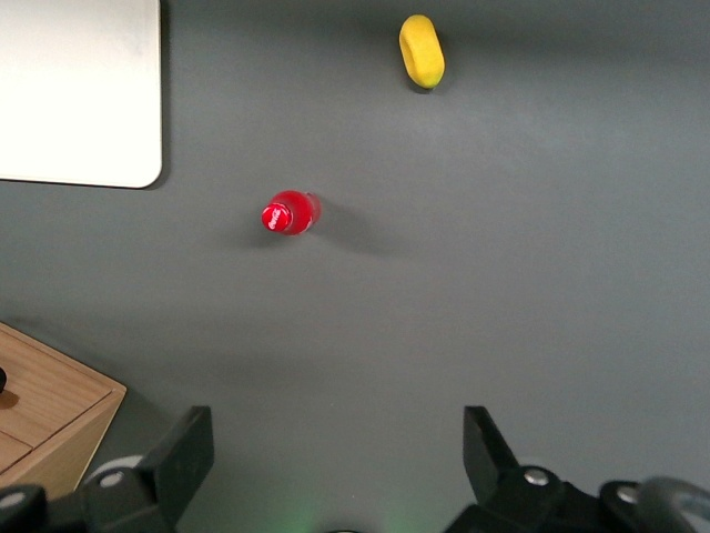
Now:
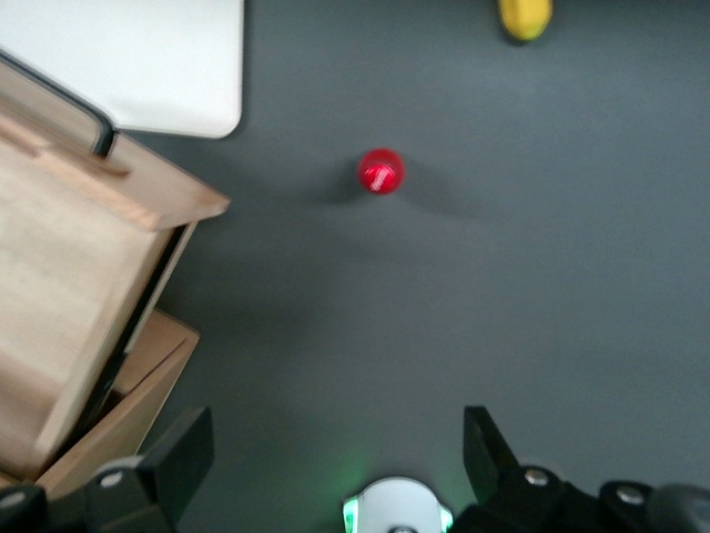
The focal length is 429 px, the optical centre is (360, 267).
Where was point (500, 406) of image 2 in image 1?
[442, 448]
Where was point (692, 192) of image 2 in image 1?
[602, 222]
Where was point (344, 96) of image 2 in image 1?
[261, 144]
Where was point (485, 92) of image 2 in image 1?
[396, 136]
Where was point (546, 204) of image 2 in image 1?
[465, 239]
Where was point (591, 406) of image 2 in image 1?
[534, 442]
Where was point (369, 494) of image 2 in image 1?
out of view
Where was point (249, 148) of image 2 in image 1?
[170, 197]
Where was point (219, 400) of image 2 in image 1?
hidden
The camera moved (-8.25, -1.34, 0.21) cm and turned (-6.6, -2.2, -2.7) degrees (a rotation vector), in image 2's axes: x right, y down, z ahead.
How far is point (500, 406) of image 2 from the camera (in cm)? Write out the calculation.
Match in image 1: (442, 448)
Lens distortion: small
Corrected for the turn = (442, 448) rotated by (6.6, 2.2, 2.7) degrees = (448, 397)
Parallax in x = 448 − 500 = -52 px
Pixels from centre = 448 − 360 = 88 px
Depth = (focal length × move right − pixels from centre × move ahead) ÷ parallax = (429 × (-8.25) − 88 × 0.21) ÷ (-52) = (-3539.25 − 18.48) ÷ (-52) = -3557.73 ÷ (-52) = 68.4 cm
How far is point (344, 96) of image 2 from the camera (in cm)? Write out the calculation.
Match in image 1: (261, 144)
Lens distortion: small
Corrected for the turn = (261, 144) rotated by (6.6, 2.2, 2.7) degrees = (282, 85)
Parallax in x = 282 − 344 = -62 px
Pixels from centre = 282 − 360 = -78 px
Depth = (focal length × move right − pixels from centre × move ahead) ÷ parallax = (429 × (-8.25) − (-78) × 0.21) ÷ (-62) = (-3539.25 − (-16.38)) ÷ (-62) = -3522.87 ÷ (-62) = 56.8 cm
